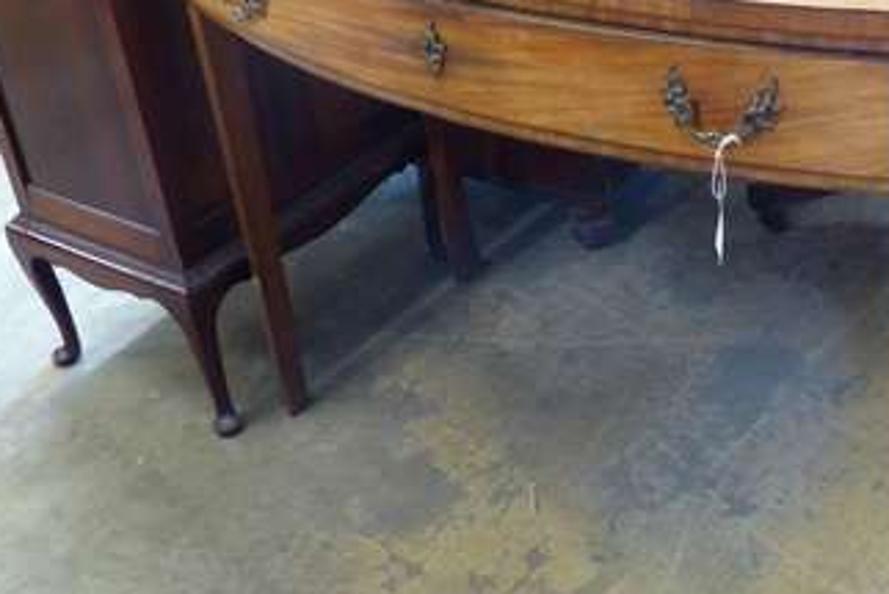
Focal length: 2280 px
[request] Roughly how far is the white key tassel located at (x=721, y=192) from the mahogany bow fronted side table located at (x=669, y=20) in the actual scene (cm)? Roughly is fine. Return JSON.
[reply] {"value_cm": 21}
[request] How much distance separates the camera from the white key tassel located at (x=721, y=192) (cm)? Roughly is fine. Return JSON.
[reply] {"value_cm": 238}
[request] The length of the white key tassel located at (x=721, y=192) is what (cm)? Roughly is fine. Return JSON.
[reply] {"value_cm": 13}
